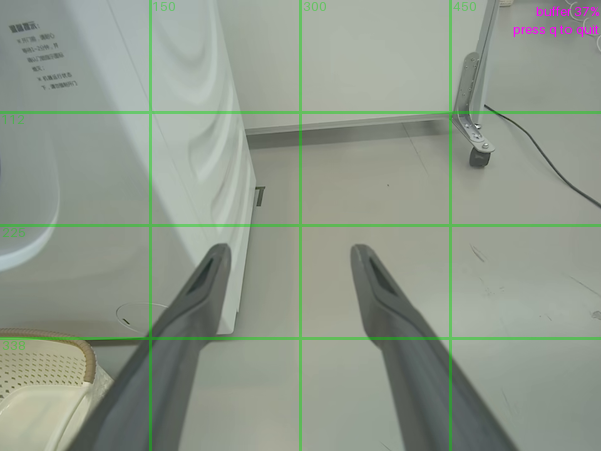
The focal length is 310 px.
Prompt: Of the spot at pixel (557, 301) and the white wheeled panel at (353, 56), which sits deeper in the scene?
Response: The white wheeled panel at (353, 56).

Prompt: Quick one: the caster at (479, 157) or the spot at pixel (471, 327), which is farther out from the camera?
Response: The caster at (479, 157).

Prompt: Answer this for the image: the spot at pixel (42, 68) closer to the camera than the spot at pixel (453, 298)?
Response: Yes.

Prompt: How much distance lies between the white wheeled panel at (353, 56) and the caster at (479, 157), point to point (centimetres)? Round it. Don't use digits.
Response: Thirty-nine centimetres.

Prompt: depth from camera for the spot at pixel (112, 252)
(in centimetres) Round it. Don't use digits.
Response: Thirty-three centimetres.

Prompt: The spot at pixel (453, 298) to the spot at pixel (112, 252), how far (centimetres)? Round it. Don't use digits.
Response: Fifty-one centimetres.

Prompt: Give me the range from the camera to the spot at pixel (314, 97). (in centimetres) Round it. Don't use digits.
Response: Eighty-two centimetres.

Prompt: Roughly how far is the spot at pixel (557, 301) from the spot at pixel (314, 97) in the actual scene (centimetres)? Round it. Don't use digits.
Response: Sixty-seven centimetres.

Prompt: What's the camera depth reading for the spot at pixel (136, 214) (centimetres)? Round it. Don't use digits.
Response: Twenty-nine centimetres.

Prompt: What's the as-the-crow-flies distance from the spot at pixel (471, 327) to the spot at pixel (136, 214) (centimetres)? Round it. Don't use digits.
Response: Fifty centimetres.

